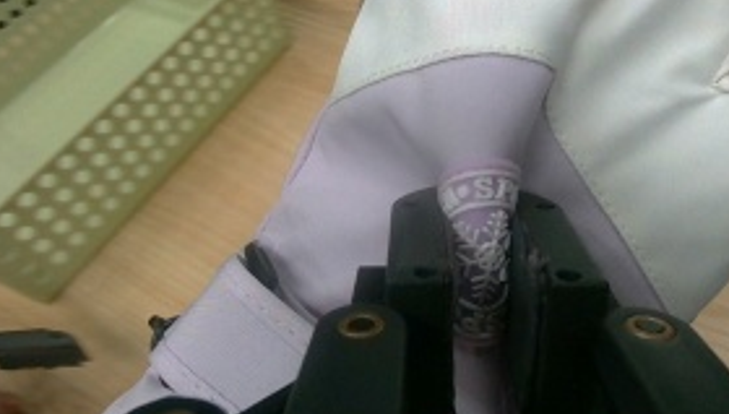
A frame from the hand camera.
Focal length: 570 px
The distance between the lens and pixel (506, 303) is 0.09 meters.
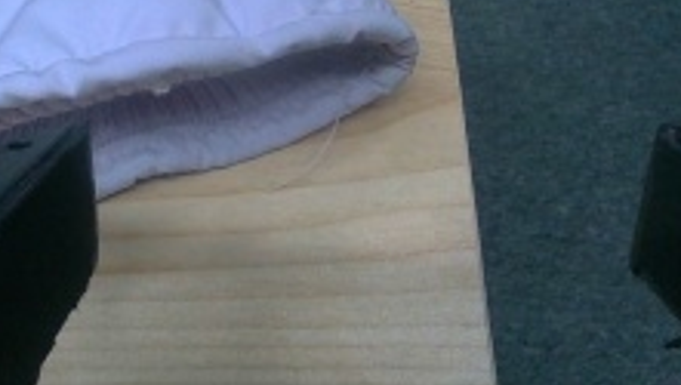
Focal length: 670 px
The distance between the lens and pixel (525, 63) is 1.06 meters.
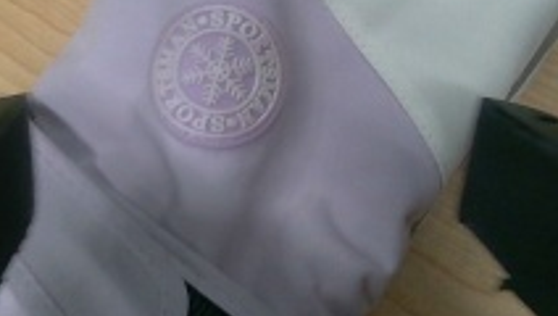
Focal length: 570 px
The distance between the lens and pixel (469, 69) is 0.12 meters.
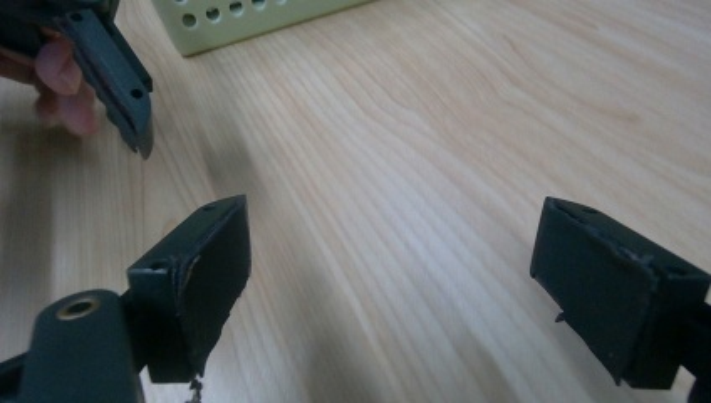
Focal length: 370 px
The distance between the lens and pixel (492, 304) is 0.13 meters.
